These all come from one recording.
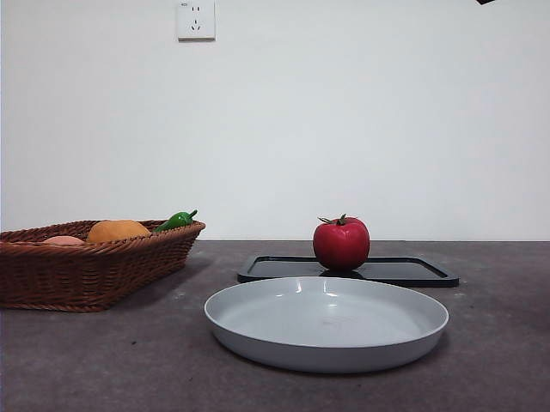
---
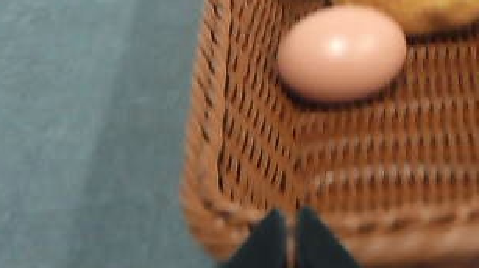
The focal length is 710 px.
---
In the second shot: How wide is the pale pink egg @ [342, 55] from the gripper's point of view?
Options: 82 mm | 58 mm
58 mm
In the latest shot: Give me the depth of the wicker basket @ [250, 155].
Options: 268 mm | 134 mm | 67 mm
268 mm
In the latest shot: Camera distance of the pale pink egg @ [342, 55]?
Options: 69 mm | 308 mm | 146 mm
308 mm
